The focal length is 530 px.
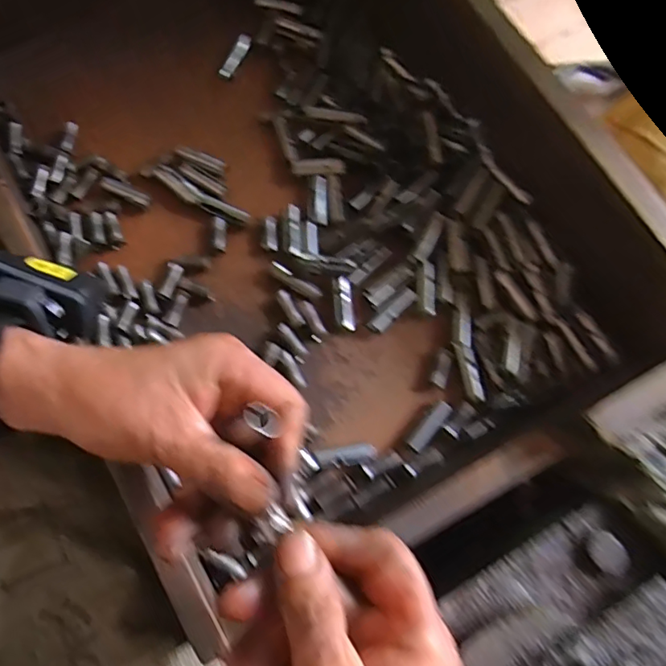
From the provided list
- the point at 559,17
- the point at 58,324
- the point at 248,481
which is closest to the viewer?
the point at 248,481

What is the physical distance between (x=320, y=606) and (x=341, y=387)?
0.595 feet

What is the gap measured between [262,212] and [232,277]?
0.170 feet

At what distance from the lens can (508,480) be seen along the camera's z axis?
311 mm

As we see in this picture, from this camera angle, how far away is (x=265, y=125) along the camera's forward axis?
1.274 ft

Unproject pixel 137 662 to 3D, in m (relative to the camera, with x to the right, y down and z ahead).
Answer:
(-0.115, 0.190, 0.297)

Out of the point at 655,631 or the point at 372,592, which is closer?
the point at 372,592

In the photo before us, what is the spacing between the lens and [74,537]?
309 mm

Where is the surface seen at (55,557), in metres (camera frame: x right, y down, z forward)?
(-0.171, 0.137, 0.304)

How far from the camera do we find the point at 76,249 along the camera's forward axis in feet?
1.106

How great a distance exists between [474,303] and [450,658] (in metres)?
0.233

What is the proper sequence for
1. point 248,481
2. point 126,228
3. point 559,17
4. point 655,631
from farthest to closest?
point 559,17
point 126,228
point 655,631
point 248,481

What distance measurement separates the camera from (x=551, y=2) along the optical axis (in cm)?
108.2

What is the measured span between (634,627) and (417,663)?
0.546 feet

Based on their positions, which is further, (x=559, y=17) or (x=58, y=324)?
(x=559, y=17)

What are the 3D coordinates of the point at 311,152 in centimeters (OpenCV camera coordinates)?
(-1.9, -13.3, 38.6)

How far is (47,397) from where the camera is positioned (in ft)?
0.717

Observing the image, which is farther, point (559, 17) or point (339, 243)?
point (559, 17)

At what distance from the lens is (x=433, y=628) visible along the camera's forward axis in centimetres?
20.3

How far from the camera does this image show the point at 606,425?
0.996 ft

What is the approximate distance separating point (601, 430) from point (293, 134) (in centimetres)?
26.9

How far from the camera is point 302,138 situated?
38.5 cm

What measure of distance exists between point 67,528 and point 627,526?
12.75 inches
